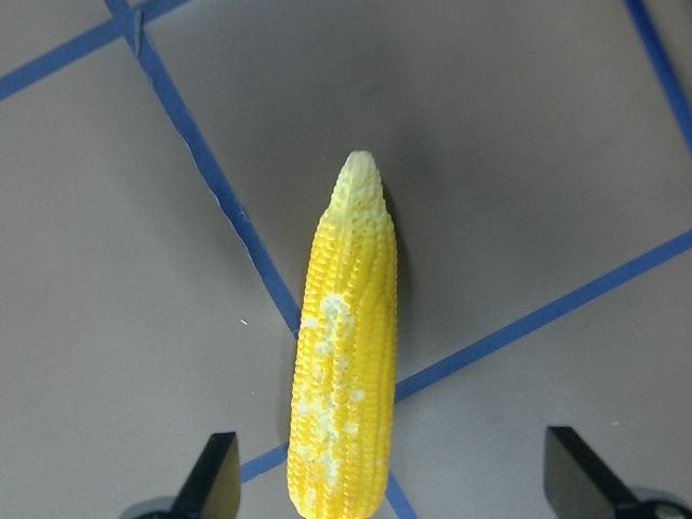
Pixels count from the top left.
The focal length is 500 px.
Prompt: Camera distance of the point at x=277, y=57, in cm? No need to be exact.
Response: 25 centimetres

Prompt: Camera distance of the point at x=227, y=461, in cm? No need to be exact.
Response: 13 centimetres

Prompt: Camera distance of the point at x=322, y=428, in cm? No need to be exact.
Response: 23 centimetres

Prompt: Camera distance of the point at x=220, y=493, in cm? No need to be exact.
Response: 12 centimetres

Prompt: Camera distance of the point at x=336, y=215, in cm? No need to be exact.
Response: 23 centimetres

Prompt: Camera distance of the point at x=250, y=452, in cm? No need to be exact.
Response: 28 centimetres

